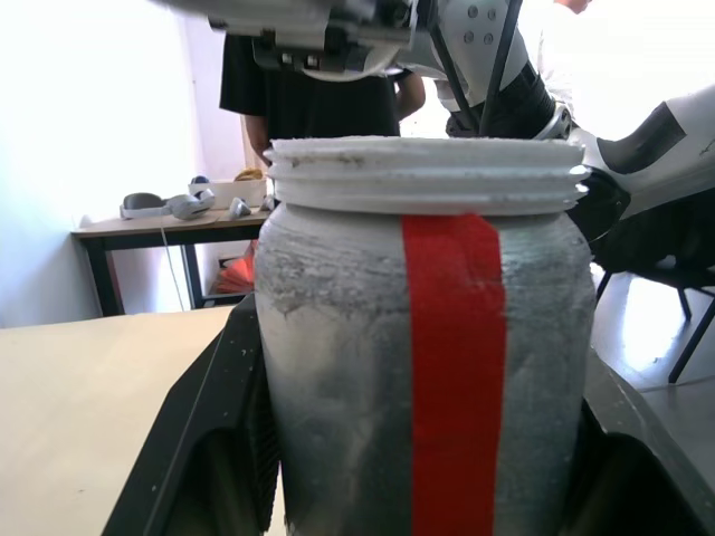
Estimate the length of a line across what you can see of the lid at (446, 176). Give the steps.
Actual size ≈ 4.5 cm
Endpoints: (269, 174), (584, 178)
Size in pixels = sqrt((584 - 269)^2 + (178 - 174)^2) = 315 px
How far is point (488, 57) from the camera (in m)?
0.264
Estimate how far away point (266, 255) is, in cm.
6.4
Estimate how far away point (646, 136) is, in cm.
28.9
